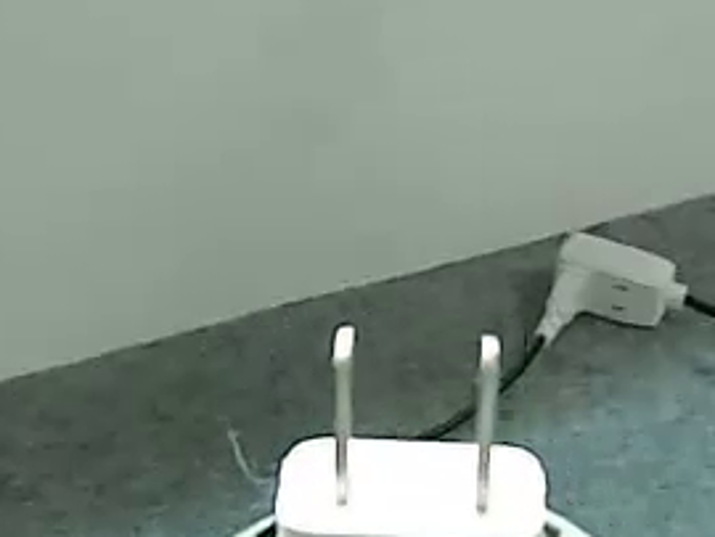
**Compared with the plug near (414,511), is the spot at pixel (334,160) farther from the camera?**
Yes.

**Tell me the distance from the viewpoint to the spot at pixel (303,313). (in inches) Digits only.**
20.8

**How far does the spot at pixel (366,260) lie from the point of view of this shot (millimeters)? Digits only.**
542

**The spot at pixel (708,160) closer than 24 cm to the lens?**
No.

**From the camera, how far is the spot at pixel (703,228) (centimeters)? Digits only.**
56.4

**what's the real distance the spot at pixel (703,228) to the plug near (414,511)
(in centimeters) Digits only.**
47.2

